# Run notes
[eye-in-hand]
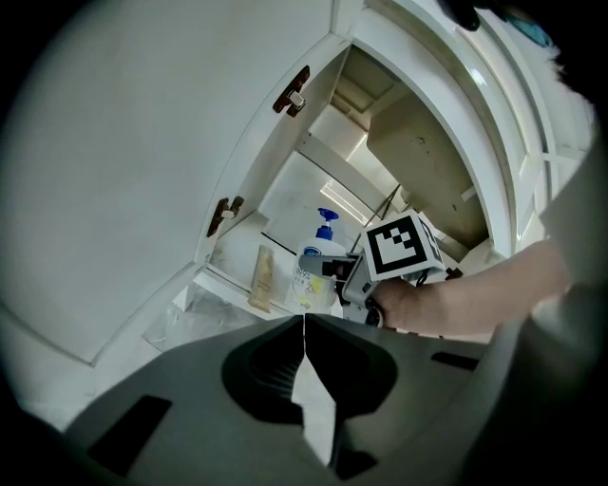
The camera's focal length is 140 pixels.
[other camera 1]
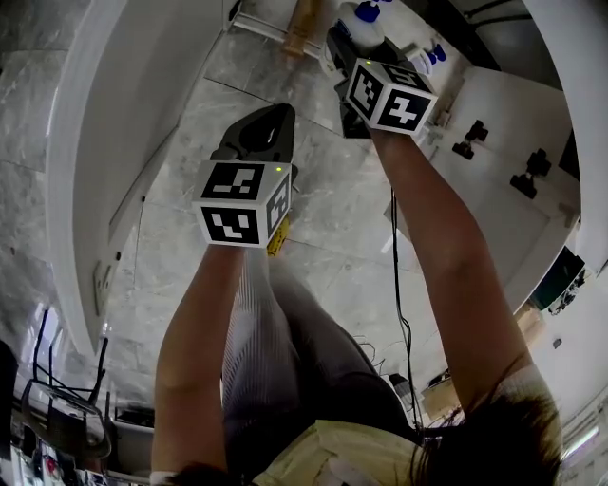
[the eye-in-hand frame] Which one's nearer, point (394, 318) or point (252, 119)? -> Point (252, 119) is closest.
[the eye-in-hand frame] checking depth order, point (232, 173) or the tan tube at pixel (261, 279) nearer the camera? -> Point (232, 173) is the nearer one.
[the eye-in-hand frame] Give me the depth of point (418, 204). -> Maybe 0.407m.
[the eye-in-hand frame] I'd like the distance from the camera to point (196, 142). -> The depth is 0.073m.
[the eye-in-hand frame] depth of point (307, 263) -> Depth: 0.224m.
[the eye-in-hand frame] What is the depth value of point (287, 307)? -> Looks like 0.296m.
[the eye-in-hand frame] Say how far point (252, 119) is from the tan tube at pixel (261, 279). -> Just about 0.274m.
